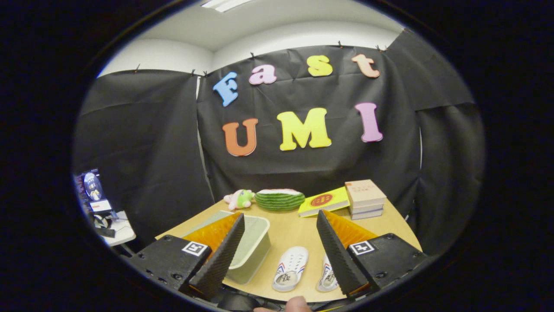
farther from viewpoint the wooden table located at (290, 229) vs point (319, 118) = point (319, 118)
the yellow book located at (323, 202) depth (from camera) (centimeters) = 66.4
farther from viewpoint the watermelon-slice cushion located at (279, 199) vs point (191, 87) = point (191, 87)
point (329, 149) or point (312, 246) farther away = point (329, 149)
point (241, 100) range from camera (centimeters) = 99.7
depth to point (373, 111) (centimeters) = 73.1
